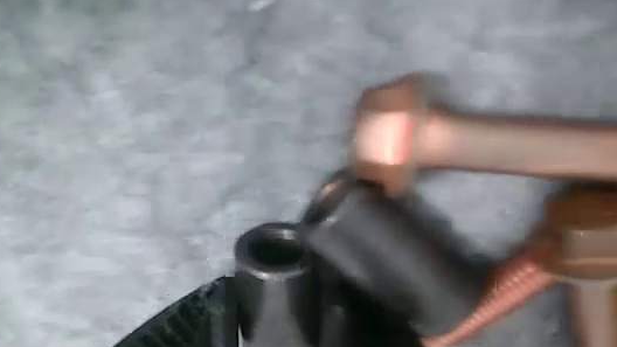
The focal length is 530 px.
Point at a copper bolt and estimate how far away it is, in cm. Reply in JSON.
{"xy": [404, 134], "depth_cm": 8.1}
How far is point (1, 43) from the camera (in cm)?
10.1
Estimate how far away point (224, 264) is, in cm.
12.0
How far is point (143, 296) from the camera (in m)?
0.130
